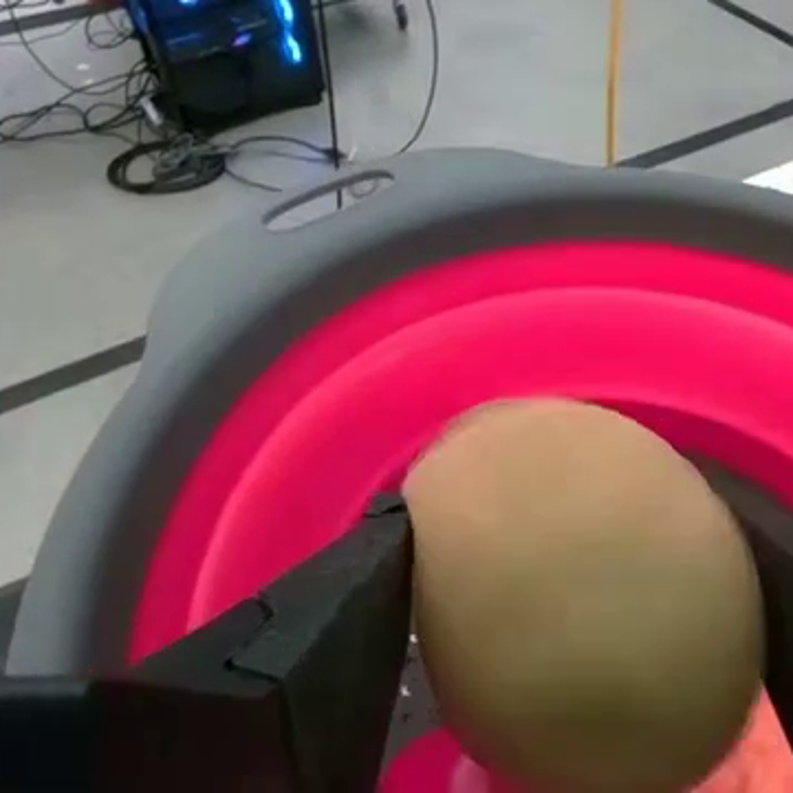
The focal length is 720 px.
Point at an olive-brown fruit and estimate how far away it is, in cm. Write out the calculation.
Position in the image: (584, 582)
Edges: (417, 613), (757, 581)
Apparent span = √((757 − 417)² + (613 − 581)²) = 342 px
True span ≈ 4.4 cm
Distance from the camera = focal length × true span ÷ apparent span = 720 × 4.4 ÷ 342 = 9.3 cm
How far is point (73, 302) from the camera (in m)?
1.690
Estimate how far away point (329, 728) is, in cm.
7.0
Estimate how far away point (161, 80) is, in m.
2.025
